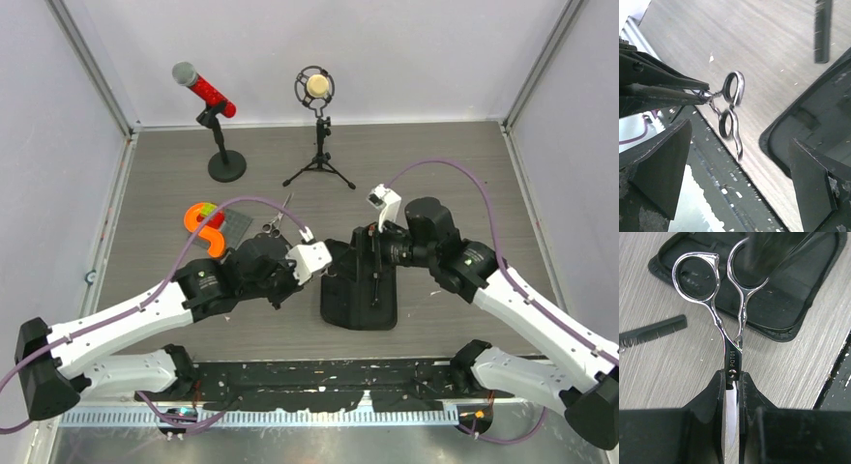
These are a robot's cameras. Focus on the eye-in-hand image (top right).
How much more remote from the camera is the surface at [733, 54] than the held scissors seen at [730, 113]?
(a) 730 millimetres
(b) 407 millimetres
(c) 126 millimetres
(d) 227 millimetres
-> d
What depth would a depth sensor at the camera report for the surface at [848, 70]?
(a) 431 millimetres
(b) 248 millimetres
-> b
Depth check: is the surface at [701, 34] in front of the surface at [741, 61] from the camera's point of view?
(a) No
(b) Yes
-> a
